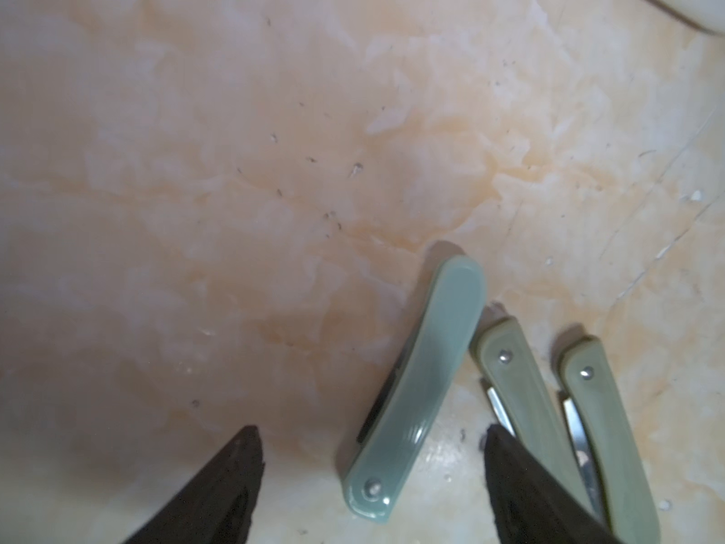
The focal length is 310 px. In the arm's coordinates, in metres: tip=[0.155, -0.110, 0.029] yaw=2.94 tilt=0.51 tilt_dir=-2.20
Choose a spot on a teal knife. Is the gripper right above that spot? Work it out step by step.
Teal knife: pixel (415, 386)
Going straight down, the gripper lands at: (357, 406)
Offset right in the picture ≈ 0.021 m
Offset up in the picture ≈ 0.008 m
Picture right, in the arm's axes = (cos(yaw), sin(yaw)) = (cos(2.94), sin(2.94)) = (-0.980, 0.200)
Picture up, in the arm's axes = (-sin(yaw), cos(yaw)) = (-0.200, -0.980)
Move = offset right × picture right + offset up × picture up = 0.021 × (-0.980, 0.200) + 0.008 × (-0.200, -0.980) = (-0.022, -0.004) m
New position = tip + move = (0.155, -0.110) + (-0.022, -0.004) = (0.133, -0.114) m
Length of the move = √((-0.022)² + (-0.004)²) = 0.022 m
Lined up (within 0.02 m)? 0.022 ≥ 0.02, so no
